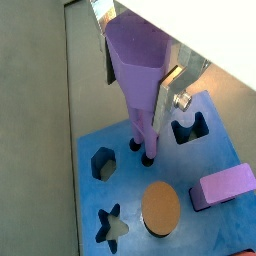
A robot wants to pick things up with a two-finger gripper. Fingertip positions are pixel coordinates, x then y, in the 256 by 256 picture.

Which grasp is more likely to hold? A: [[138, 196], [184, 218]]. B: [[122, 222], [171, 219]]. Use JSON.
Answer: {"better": "A", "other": "finger_hits_object"}

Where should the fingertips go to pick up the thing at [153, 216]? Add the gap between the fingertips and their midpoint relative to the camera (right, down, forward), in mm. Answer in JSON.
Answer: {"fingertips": [[136, 197], [185, 223]], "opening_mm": 62, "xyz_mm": [43, 74, 191]}

